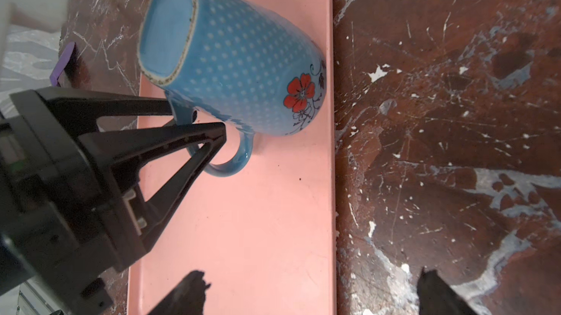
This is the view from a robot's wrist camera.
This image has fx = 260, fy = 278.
to get to the blue mug at (240, 63), which way does the gripper go and how far on each axis
3.5cm left, 5.7cm up and 8.1cm forward.
How far does the hand have to reach forward to get level with the pink tray at (260, 242)?
9.7cm.
Give the horizontal offset in the image from the fingertips to the pink tray at (260, 242).
3.8cm left.
